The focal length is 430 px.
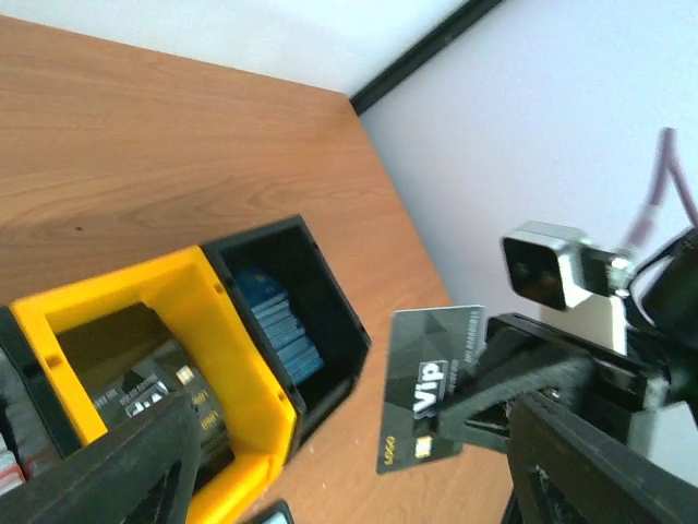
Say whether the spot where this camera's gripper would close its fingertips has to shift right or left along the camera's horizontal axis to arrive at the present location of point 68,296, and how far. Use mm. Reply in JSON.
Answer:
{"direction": "left", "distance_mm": 149}

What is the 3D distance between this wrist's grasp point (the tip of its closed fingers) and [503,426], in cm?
17.1

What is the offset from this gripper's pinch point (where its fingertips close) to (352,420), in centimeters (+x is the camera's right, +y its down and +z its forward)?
(0.6, 13.2, 35.6)

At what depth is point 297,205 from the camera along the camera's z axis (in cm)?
53.4

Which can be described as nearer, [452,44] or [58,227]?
[58,227]

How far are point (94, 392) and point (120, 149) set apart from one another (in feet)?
0.728

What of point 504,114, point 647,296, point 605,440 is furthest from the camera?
point 504,114

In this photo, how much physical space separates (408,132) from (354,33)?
0.219 meters

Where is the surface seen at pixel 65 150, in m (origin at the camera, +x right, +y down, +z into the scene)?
(-0.226, -0.091, 0.341)

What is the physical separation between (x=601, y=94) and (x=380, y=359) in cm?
50.2

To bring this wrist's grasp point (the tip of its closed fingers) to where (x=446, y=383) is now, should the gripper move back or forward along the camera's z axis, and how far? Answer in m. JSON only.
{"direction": "forward", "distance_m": 0.122}

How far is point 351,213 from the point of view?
618mm

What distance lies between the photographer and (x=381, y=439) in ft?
0.679

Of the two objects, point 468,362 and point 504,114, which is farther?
point 504,114

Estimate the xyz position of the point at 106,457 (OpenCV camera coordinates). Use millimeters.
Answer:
(-37, 30, 66)

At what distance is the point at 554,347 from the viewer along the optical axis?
0.758 ft

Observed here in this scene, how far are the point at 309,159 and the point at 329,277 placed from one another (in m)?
0.258

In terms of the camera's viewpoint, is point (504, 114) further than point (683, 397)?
Yes

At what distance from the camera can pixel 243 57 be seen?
55.4cm

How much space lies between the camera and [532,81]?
0.664 m

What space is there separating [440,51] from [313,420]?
0.646 metres

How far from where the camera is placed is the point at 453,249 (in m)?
0.777

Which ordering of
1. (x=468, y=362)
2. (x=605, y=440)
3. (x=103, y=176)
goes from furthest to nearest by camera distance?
(x=103, y=176) → (x=468, y=362) → (x=605, y=440)

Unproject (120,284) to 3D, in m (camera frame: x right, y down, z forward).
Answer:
(-0.133, 0.013, 0.250)

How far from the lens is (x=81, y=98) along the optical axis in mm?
370

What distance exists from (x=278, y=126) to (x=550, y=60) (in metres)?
0.428

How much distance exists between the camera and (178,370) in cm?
30.6
